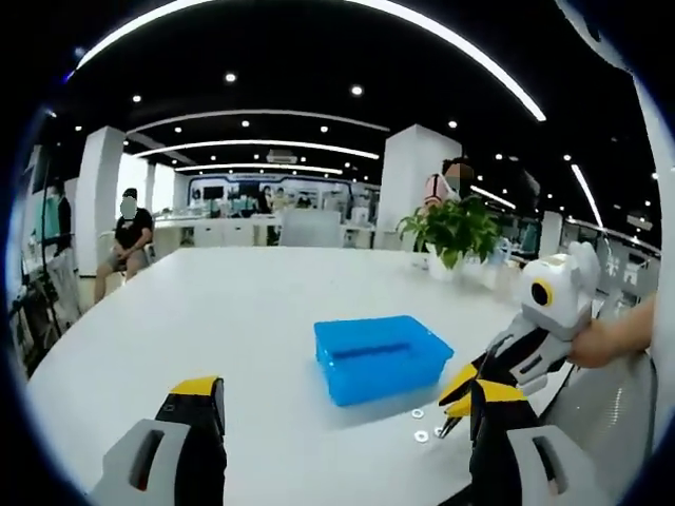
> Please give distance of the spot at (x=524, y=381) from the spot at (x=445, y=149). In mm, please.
roughly 3702 mm
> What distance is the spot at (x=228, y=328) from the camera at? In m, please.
About 0.348 m from the camera.
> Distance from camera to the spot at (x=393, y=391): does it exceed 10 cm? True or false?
true
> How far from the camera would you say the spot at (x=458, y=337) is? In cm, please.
Somewhere near 40.4 cm.
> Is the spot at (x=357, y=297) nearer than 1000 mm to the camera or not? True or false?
true
